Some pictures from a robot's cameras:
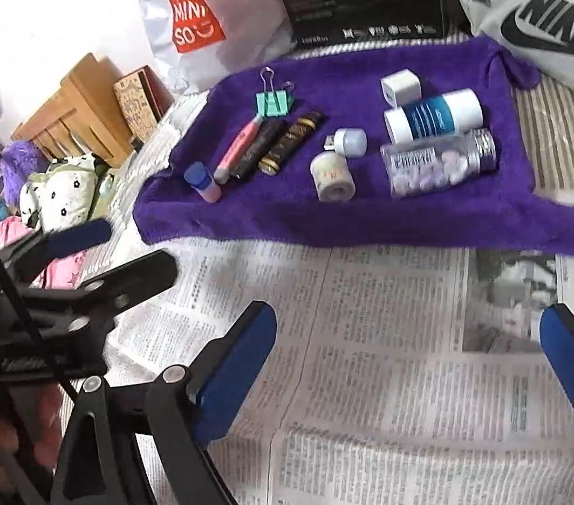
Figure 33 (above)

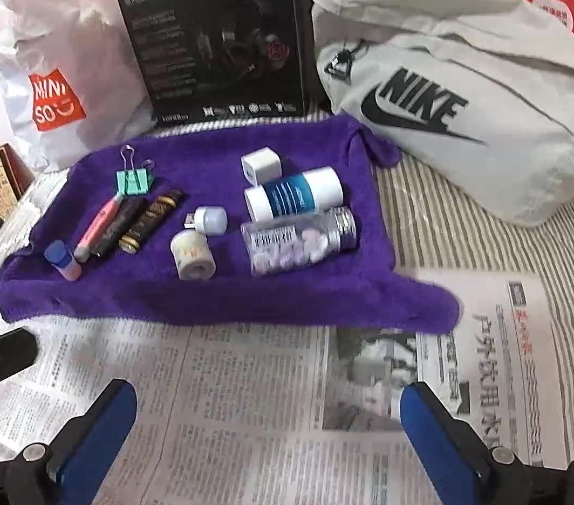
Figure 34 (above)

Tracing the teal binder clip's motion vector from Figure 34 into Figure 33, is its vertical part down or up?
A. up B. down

A

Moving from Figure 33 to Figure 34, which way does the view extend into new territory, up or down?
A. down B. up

B

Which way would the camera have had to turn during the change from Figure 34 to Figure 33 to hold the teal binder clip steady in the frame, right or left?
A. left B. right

B

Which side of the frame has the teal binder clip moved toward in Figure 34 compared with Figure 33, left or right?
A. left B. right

A

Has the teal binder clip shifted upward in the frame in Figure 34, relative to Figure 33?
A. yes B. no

B

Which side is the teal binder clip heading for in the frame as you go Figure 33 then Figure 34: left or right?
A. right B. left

B

